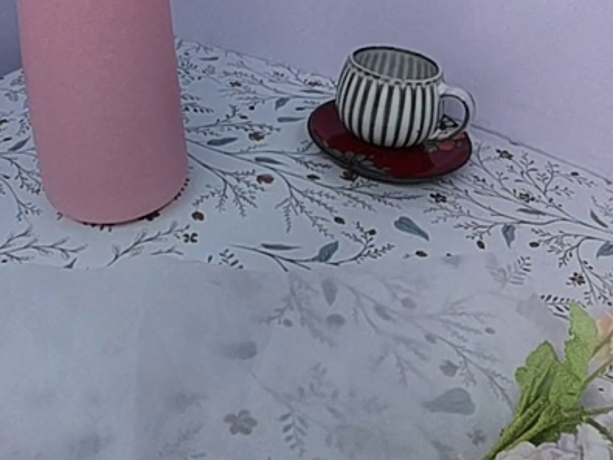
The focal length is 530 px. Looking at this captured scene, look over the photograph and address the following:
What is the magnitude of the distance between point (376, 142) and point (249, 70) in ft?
0.802

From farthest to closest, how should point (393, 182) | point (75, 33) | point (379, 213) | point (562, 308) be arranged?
point (393, 182) > point (379, 213) > point (562, 308) > point (75, 33)

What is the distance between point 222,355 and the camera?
305 mm

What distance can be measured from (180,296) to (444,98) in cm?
28.7

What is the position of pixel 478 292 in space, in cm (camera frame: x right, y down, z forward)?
(12.3, 4.4, 36.2)

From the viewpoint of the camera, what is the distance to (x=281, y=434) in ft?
0.879

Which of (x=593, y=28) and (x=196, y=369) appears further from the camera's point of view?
(x=593, y=28)

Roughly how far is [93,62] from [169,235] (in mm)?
141

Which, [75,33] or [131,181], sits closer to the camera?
[75,33]

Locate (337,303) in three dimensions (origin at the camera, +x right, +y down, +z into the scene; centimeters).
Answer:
(2.1, 4.8, 34.6)

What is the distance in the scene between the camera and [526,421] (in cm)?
25.9

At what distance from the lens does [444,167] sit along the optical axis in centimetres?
45.9

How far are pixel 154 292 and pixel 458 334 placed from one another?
0.202 m

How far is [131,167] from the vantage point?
1.179 feet

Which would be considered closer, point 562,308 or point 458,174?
point 562,308

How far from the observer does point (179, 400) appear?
0.277 m

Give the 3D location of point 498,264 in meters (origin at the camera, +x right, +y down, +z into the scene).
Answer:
(0.147, 0.026, 0.386)

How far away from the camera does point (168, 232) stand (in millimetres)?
390

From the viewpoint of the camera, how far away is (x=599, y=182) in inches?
19.55

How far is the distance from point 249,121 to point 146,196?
0.597ft

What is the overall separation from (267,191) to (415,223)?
12.4 cm

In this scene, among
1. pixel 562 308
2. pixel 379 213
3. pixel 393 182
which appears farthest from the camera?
pixel 393 182

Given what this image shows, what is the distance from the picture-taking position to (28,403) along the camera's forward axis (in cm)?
26.0
